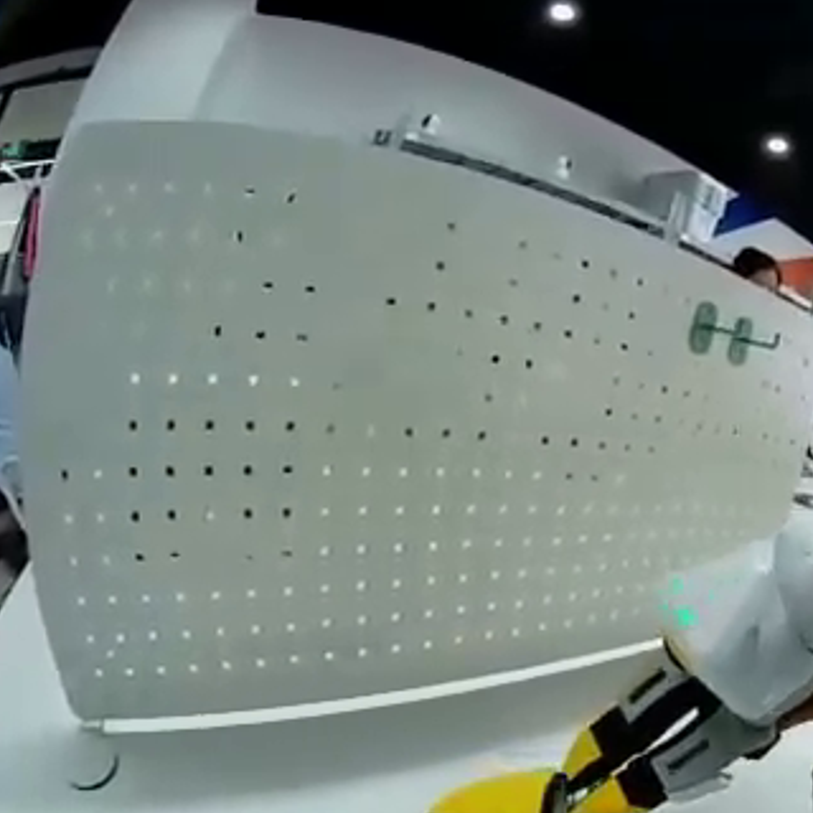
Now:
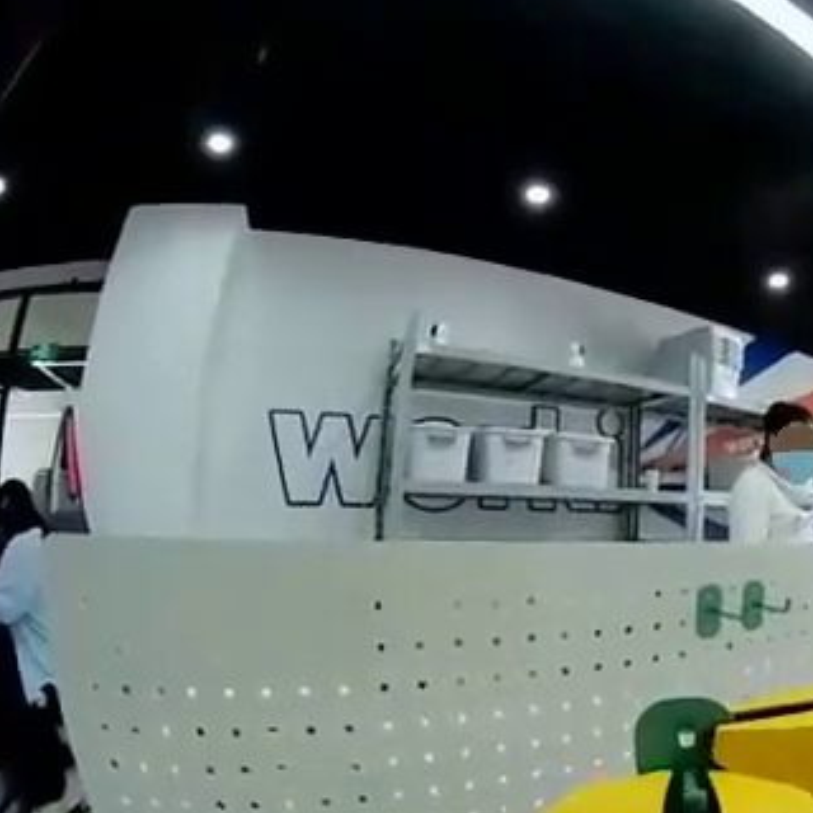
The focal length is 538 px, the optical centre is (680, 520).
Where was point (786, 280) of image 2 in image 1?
[786, 147]
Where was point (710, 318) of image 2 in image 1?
[699, 167]
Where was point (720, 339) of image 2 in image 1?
[706, 185]
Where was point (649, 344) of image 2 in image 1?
[635, 176]
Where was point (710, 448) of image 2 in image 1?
hidden
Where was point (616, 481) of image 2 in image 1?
hidden
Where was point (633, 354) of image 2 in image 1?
[619, 181]
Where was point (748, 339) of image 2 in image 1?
[732, 194]
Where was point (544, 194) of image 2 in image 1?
[569, 13]
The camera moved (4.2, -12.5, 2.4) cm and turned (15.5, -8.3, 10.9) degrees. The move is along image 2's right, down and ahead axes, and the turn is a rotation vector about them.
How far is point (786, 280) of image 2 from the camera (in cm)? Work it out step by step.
Match in image 1: (786, 147)
Lens distortion: too large to triangulate
Estimated depth ~ 350.8 cm
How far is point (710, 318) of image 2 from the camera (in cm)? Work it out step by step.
Match in image 1: (699, 167)
Lens distortion: too large to triangulate
Estimated depth ~ 370.9 cm
